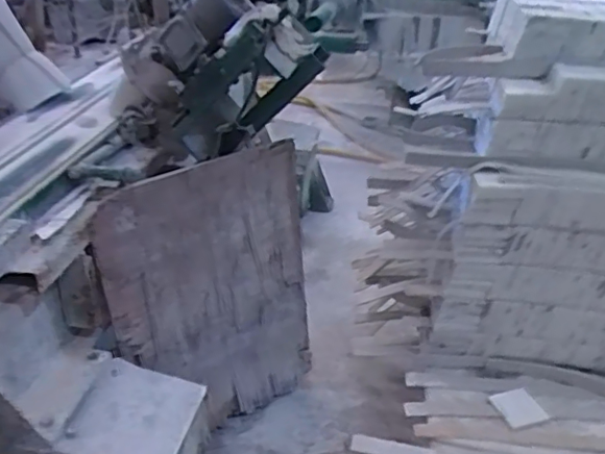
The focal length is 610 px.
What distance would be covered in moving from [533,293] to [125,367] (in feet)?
3.20

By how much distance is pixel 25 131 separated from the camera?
156.7 centimetres

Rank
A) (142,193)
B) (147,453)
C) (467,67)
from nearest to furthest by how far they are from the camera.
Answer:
(147,453), (142,193), (467,67)

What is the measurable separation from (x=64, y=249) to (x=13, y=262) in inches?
5.34

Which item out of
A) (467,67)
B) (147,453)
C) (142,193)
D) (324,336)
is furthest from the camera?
(324,336)

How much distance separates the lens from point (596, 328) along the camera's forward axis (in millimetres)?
1499

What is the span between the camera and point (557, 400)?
149.2 cm

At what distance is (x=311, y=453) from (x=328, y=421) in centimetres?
12.7

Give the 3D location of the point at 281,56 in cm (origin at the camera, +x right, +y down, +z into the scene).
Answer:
(-4.8, -38.5, 138.5)

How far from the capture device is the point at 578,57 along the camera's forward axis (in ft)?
4.62

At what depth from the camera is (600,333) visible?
59.28 inches

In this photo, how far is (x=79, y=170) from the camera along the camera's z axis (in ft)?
4.62

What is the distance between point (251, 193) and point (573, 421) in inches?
36.99

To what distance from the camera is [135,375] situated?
1.38 m

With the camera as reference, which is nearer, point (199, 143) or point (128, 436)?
point (128, 436)

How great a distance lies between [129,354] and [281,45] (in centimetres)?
82.4

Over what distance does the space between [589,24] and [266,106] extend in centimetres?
77.2

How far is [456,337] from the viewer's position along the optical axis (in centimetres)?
156.4

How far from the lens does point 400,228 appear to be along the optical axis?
68.61 inches

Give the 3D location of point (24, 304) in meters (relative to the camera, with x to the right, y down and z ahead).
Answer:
(-0.570, 0.159, 1.258)

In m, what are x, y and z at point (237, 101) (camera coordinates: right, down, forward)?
(-0.169, -0.326, 1.595)

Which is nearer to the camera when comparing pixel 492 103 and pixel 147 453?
pixel 147 453
